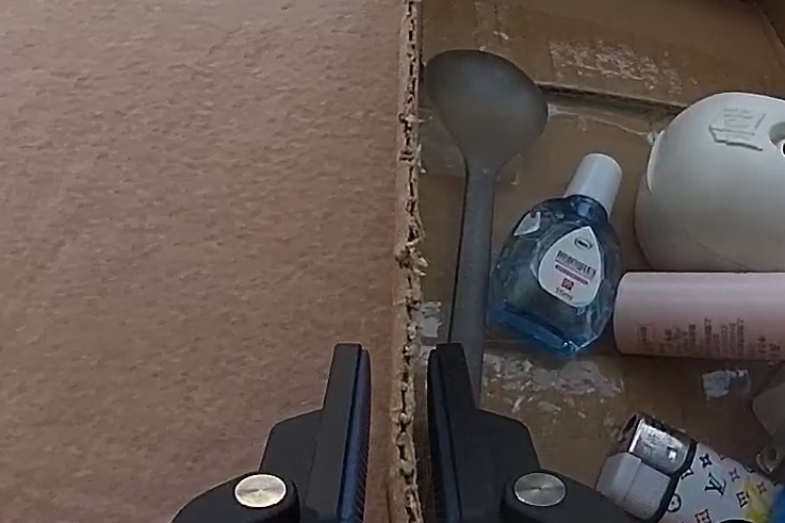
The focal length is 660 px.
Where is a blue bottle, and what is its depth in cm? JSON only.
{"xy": [559, 270], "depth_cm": 14.5}
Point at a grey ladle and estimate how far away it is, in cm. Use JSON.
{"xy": [479, 126], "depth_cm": 17.8}
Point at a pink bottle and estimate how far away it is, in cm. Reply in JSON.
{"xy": [730, 317], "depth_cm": 13.1}
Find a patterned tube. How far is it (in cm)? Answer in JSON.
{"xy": [687, 477], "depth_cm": 12.6}
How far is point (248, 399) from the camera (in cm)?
14.0
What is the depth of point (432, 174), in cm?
17.3
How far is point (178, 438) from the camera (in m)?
0.13
